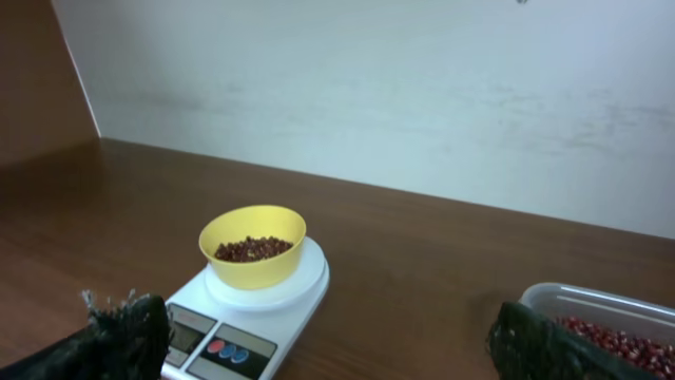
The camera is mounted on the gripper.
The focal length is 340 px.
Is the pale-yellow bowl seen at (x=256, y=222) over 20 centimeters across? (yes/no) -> No.
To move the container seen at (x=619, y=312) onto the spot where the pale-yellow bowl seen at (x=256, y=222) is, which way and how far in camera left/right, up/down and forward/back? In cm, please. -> 35.9 centimeters to the left, 6.9 centimeters up, 14.0 centimeters forward.
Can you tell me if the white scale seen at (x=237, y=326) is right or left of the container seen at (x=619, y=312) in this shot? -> Left.
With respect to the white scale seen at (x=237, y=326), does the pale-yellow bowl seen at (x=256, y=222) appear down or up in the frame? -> Up.
